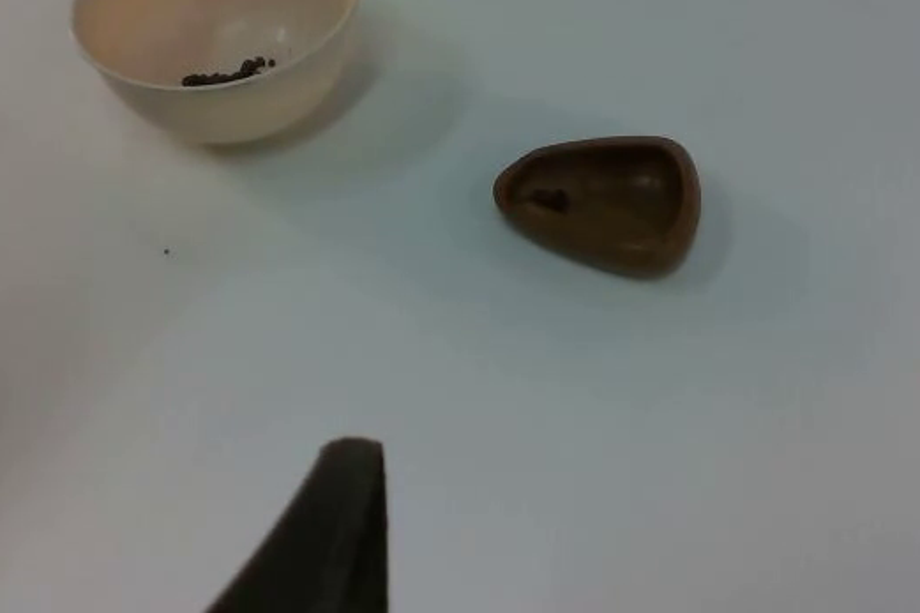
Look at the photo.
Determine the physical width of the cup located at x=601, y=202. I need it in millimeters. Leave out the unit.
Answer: 65
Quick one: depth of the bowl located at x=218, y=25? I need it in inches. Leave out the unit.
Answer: 24.0
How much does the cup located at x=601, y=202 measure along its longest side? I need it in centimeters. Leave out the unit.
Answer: 9.3
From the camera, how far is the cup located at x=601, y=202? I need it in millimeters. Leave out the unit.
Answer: 514
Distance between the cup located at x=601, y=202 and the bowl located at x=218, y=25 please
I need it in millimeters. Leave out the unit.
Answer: 246
